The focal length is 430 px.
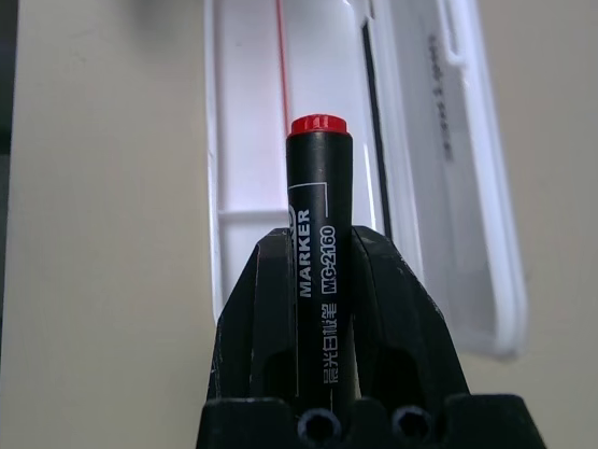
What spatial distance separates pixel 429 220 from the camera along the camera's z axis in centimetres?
17.3

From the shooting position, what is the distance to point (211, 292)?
0.197 metres

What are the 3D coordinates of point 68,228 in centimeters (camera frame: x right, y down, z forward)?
(-10.5, 0.2, 18.9)

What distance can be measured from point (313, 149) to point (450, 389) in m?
0.065

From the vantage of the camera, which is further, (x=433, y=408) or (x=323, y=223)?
(x=323, y=223)

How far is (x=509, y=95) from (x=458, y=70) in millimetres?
146

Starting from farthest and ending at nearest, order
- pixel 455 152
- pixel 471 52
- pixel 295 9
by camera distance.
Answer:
1. pixel 295 9
2. pixel 455 152
3. pixel 471 52

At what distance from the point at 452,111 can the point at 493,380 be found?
0.142 meters

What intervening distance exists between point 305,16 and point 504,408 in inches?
8.79

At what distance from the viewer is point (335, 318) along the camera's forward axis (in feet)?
0.345

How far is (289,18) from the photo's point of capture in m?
0.230

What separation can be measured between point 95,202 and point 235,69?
0.097 m

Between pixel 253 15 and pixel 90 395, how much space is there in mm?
203

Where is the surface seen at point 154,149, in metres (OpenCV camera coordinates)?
(-0.071, -0.037, 0.204)

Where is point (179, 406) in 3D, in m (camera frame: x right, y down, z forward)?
(-0.053, 0.080, 0.184)

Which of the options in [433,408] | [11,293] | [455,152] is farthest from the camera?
[11,293]

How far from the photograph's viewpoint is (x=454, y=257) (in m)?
0.150

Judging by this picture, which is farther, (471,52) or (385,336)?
(471,52)

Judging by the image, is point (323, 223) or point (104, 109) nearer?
point (323, 223)

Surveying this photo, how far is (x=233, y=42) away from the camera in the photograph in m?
0.222

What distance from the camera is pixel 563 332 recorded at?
0.745ft

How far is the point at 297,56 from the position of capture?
22.6 cm

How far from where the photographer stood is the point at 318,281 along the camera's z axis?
106 millimetres
